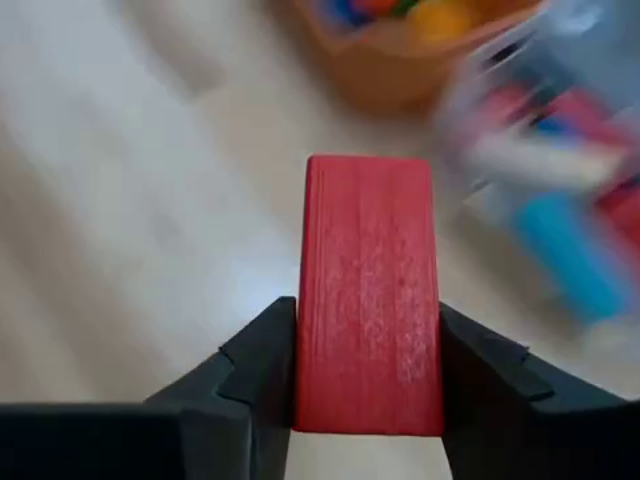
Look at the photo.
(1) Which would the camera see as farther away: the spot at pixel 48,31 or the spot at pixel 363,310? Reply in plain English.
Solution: The spot at pixel 48,31 sits farther back.
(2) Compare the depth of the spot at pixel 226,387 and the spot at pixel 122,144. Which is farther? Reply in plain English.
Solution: The spot at pixel 122,144 is more distant.
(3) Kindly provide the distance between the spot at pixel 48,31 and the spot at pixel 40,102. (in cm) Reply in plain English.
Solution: Looks like 5.2 centimetres.
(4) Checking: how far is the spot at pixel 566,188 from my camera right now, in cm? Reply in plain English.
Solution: 22.7 centimetres or so.
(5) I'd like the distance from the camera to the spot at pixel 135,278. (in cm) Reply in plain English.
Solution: It's roughly 22.4 centimetres from the lens.
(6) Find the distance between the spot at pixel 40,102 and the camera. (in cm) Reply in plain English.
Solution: I'd say 24.6 centimetres.
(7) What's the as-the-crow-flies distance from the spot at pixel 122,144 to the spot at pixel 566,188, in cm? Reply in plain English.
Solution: Close to 24.5 centimetres.
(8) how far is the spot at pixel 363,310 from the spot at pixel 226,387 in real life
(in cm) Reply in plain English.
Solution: Straight line: 3.4 centimetres.
